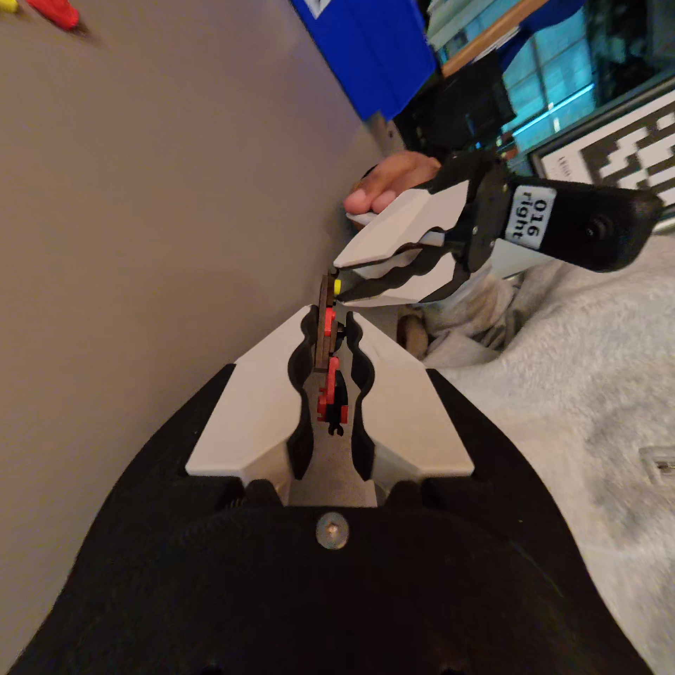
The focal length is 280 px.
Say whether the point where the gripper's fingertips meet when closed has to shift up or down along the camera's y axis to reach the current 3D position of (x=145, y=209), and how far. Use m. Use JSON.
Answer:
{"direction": "up", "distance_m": 0.039}

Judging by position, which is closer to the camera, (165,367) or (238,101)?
(165,367)

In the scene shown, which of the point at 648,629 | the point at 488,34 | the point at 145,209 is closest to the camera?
the point at 145,209

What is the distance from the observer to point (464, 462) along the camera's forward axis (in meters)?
0.066

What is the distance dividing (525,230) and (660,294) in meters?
0.136

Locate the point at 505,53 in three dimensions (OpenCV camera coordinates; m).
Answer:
(1.128, -1.909, 1.907)

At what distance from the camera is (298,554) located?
1.85 inches

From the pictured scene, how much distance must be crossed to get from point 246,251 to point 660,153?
82.8 centimetres

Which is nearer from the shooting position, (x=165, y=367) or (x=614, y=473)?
(x=165, y=367)

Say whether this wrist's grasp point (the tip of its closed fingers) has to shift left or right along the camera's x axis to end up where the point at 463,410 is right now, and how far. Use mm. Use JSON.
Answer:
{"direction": "right", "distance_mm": 35}

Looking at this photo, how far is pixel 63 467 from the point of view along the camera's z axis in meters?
0.079

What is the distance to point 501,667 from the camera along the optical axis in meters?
0.037

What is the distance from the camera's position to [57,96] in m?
0.104

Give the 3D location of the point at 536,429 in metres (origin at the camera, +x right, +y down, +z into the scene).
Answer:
(0.156, 0.072, 0.222)

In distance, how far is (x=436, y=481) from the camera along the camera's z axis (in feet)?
0.204

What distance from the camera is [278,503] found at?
57 millimetres

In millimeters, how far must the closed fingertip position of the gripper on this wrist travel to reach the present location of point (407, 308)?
233

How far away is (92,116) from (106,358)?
0.321 ft

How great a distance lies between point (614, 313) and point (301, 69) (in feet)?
1.217

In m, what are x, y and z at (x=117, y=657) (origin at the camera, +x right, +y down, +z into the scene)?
(-0.029, 0.042, 0.038)

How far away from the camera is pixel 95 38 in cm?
12.2

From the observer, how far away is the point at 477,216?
190mm

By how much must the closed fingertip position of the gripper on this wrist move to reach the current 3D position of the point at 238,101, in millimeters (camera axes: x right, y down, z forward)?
(-66, -143, 35)

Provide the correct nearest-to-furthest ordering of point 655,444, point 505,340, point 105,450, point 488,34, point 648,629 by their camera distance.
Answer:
point 105,450
point 648,629
point 655,444
point 505,340
point 488,34

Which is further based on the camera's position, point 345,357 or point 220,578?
point 345,357

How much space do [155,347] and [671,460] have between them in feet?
1.005
